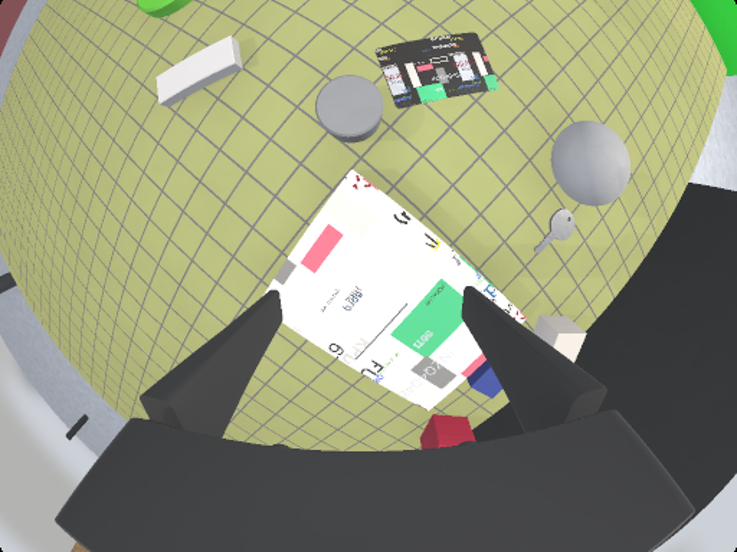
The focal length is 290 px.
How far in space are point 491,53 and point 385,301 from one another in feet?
0.709

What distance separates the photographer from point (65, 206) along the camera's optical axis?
20.2 cm

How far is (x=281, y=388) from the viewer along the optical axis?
26.8 centimetres

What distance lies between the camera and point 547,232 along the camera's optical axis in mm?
211

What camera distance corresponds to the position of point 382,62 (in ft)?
0.558

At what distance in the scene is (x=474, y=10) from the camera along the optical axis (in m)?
0.149

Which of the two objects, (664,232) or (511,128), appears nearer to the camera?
(511,128)

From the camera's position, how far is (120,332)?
10.05 inches

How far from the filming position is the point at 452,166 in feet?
0.645

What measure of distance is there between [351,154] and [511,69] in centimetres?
15.2

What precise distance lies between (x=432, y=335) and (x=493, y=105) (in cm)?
18.6

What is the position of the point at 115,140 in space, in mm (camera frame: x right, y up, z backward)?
(-254, 137, -183)

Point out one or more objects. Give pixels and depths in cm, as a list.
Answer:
- ball (590,163): 13.7 cm
- book (383,295): 19.8 cm
- card (436,69): 17.1 cm
- cylinder (350,108): 15.6 cm
- block (560,334): 20.2 cm
- key (557,229): 20.6 cm

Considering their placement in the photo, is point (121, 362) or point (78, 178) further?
point (121, 362)

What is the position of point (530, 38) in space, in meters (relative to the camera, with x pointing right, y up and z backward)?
(0.138, 0.203, -0.154)

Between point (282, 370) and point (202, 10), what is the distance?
358 mm

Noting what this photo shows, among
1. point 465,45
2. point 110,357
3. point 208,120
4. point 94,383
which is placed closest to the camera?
point 465,45

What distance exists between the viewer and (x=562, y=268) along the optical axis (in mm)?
221
